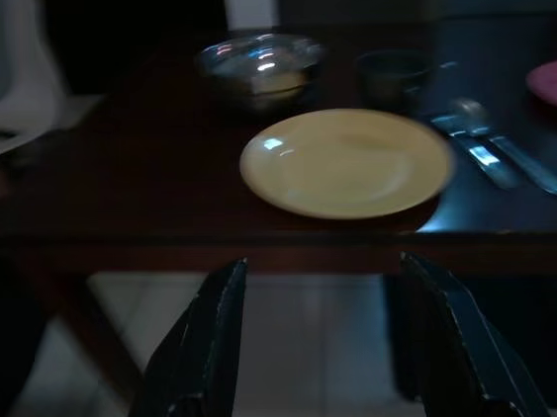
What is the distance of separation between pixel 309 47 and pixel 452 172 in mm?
268

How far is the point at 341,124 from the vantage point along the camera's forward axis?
44.8 centimetres

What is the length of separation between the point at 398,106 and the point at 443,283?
0.442 meters

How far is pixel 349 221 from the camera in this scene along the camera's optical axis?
34.9 cm

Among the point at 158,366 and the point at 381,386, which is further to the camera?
the point at 381,386

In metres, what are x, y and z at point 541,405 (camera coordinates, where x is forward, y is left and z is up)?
(0.060, -0.041, -0.031)

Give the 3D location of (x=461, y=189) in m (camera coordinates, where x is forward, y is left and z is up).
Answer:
(0.368, -0.171, 0.018)

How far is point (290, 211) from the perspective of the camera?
13.77 inches

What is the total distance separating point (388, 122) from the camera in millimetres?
443

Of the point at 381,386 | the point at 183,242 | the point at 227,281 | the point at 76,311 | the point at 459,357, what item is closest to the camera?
the point at 459,357

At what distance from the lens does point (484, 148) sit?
1.357 ft

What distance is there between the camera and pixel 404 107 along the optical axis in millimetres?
490

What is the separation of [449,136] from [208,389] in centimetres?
43.7

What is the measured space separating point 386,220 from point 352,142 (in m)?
0.116

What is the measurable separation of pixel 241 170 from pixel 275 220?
0.075 meters

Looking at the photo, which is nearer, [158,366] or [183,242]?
[158,366]

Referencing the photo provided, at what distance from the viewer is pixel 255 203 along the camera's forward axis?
377 millimetres

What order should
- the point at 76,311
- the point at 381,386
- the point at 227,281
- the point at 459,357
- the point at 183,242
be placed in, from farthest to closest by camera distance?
the point at 381,386, the point at 76,311, the point at 183,242, the point at 227,281, the point at 459,357

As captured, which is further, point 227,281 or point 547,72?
point 547,72

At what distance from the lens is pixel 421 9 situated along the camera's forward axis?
2.845 feet

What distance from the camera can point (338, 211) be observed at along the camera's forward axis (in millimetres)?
338

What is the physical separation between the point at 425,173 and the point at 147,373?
13.52 inches

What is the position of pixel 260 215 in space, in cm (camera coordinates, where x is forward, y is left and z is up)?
(36.3, 1.6, -0.7)
